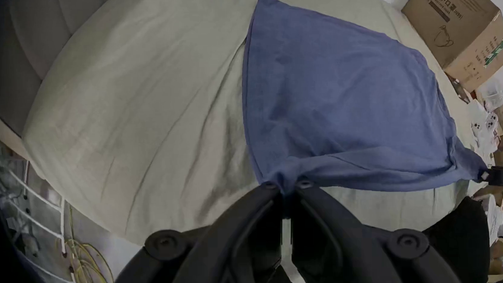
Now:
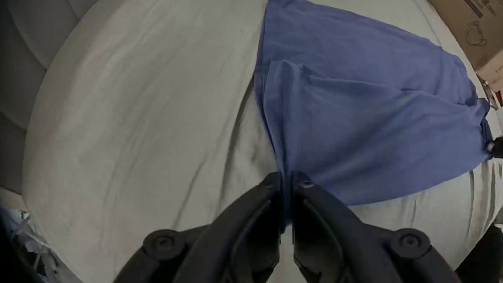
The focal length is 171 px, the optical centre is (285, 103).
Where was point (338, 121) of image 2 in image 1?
[296, 67]
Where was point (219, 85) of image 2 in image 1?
[223, 42]
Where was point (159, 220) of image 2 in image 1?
[169, 111]
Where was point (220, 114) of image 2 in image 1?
[222, 55]
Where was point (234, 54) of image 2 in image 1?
[233, 29]
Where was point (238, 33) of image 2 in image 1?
[236, 18]
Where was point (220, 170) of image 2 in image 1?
[218, 82]
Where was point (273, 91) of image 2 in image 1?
[255, 47]
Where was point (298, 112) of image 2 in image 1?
[269, 58]
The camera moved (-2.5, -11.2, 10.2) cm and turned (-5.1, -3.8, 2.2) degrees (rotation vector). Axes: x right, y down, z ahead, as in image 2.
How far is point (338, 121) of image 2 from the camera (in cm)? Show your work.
In image 1: (296, 67)
Lens distortion: small
With the camera's turn undone = (296, 67) rotated by (5.1, 3.8, -2.2) degrees = (306, 50)
Shift in y = 50 - 121 = -71 px
Pixels from centre = 50 - 103 = -53 px
Depth = (focal length * move down - pixels from centre * move ahead) / shift = (171 * (-11.2) - (-53) * 10.2) / (-71) = (-1915.2 - (-540.6)) / (-71) = -1374.6 / (-71) = 19.4 cm
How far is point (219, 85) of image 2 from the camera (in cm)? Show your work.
In image 1: (223, 42)
Lens distortion: too large to triangulate
Estimated depth ~ 18.2 cm
